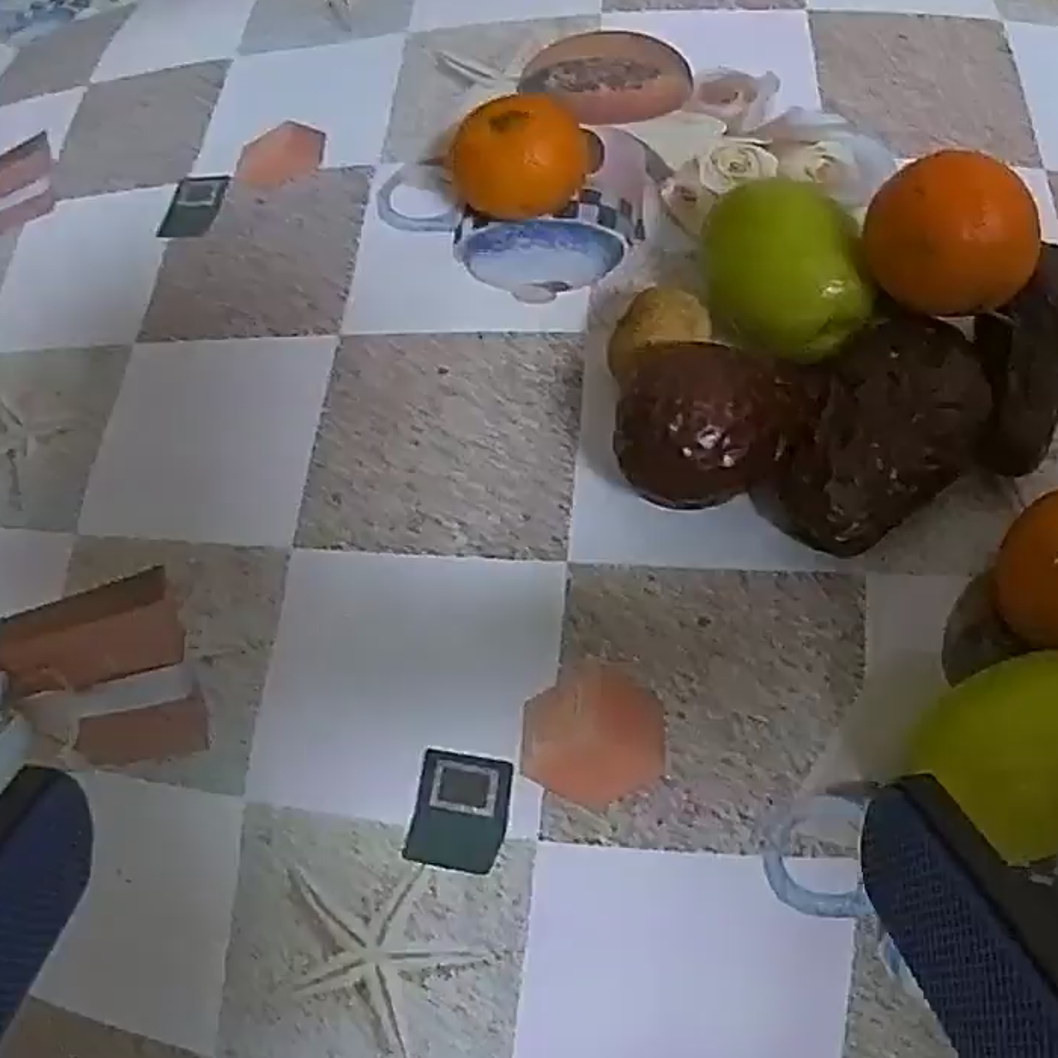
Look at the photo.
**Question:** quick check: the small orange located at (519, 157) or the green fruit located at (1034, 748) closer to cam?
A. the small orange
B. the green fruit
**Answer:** B.

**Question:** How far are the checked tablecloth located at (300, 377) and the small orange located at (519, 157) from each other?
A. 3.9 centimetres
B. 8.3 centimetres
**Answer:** B.

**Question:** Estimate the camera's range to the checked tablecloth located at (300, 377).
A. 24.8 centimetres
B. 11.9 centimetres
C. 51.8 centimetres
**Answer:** A.

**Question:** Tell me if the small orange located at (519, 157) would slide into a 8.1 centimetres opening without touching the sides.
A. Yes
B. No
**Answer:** A.

